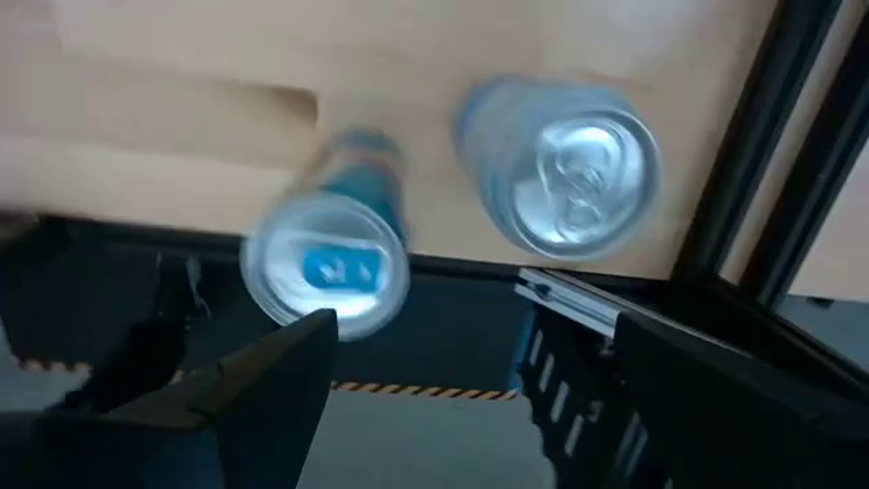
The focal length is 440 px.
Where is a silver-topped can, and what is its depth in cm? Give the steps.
Pixel: (579, 169)
Opposite edges: (546, 256), (565, 85)
Span in the image = sqrt((565 - 546)^2 + (256 - 85)^2) = 172 px
Actual span ≈ 6.2 cm
Distance from the camera = focal length * actual span / span in the image = 440 * 6.2 / 172 = 15.9 cm
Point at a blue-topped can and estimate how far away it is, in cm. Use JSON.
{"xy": [329, 266], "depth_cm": 14.7}
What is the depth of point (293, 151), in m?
0.262
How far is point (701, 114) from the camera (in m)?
0.278
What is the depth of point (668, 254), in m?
0.318
